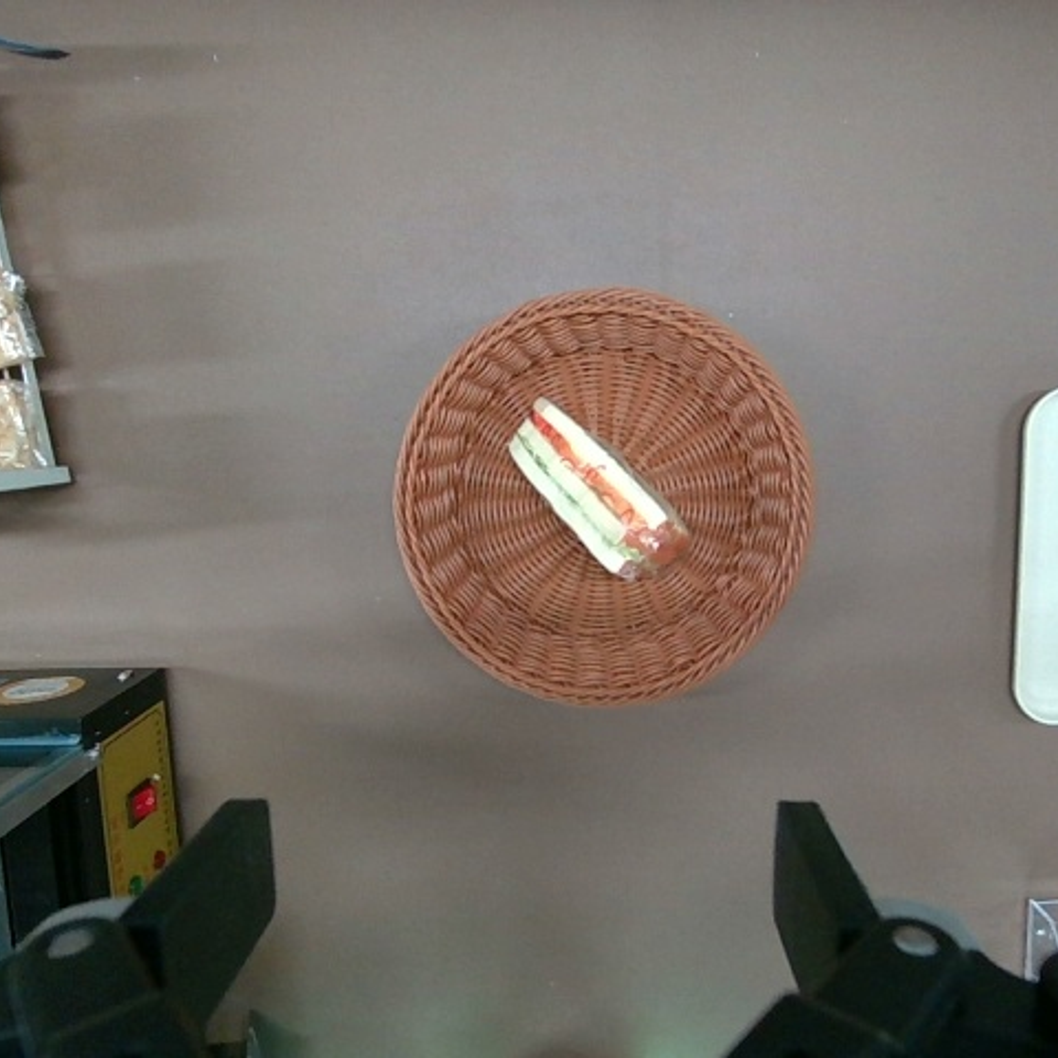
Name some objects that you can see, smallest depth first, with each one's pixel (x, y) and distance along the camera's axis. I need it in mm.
1. packaged bread: [631, 530], 547 mm
2. brown wicker basket: [691, 406], 600 mm

